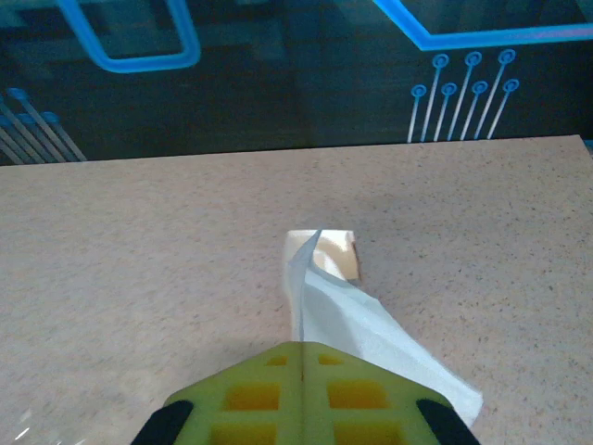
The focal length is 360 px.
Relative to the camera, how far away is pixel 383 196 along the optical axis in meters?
0.48

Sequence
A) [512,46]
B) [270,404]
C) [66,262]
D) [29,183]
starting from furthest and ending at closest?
[29,183], [66,262], [512,46], [270,404]

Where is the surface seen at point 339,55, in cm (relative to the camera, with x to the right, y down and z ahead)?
(4.8, -19.9, 41.9)

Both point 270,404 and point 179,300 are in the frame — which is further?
point 179,300

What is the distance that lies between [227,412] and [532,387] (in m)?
0.38

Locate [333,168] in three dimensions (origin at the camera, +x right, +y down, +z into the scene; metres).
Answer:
(0.049, -0.081, 0.510)

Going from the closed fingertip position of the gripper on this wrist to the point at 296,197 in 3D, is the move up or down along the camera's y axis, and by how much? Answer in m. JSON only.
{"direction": "up", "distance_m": 0.074}

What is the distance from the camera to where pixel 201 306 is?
415mm

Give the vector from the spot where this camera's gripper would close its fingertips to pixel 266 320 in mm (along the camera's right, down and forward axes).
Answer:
(-36, 69, 306)

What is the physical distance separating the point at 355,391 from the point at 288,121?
1.521 ft

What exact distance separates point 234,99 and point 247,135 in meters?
0.06

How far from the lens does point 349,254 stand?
29.4cm

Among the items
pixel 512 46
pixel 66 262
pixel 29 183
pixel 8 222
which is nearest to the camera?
pixel 512 46

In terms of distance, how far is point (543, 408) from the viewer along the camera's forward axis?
12.83 inches

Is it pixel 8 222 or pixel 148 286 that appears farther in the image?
pixel 8 222

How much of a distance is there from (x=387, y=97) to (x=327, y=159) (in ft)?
0.38

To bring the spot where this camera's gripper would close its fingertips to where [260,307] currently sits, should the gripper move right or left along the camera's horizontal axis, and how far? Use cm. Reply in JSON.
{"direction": "left", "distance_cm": 4.3}

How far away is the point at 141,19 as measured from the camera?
39.1 cm

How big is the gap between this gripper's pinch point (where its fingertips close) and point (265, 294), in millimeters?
328

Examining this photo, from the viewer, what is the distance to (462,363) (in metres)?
0.35

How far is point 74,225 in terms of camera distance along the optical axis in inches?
19.70

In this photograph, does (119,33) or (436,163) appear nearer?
(119,33)

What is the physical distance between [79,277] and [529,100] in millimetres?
614

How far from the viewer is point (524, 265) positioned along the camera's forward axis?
403 millimetres

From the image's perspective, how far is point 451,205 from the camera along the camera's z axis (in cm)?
45.7

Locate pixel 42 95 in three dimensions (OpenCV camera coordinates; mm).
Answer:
(-339, -173, 476)

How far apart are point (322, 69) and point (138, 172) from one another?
0.31m
